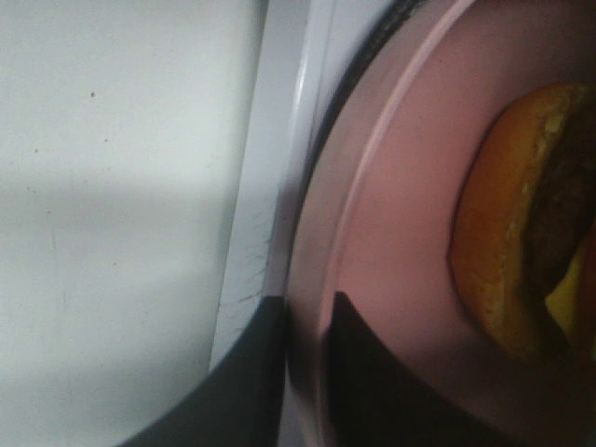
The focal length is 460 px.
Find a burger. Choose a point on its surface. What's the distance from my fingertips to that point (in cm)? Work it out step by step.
Where the fingertips would meet: at (299, 327), depth ≈ 12.0 cm
Burger: at (508, 223), depth ≈ 16.4 cm
Forward = object depth − fingertip depth = 16.4 − 12.0 = 4.4 cm
Right of the fingertips ≈ 7.3 cm
Down from the fingertips ≈ -2.5 cm
Straight-line distance = √(forward² + right² + down²) = √(4.4² + 7.3² + (-2.5)²) = 8.9 cm
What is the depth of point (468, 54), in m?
0.15
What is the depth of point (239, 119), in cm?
17.0
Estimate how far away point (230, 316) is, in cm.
15.6
